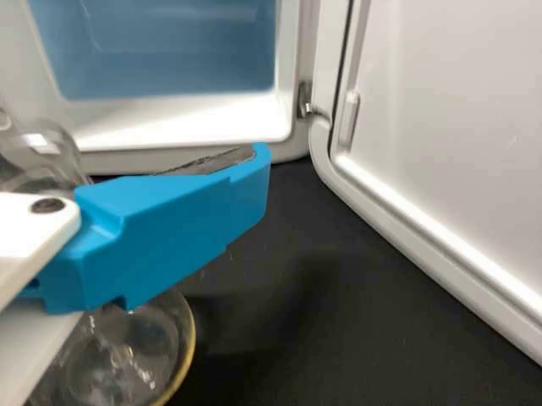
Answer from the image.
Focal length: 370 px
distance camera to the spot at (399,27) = 8.5 inches
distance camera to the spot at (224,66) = 17.4 inches
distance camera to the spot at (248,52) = 18.4 inches
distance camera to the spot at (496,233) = 8.1 inches
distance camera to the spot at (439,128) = 8.5 inches
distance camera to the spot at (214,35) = 18.2 inches
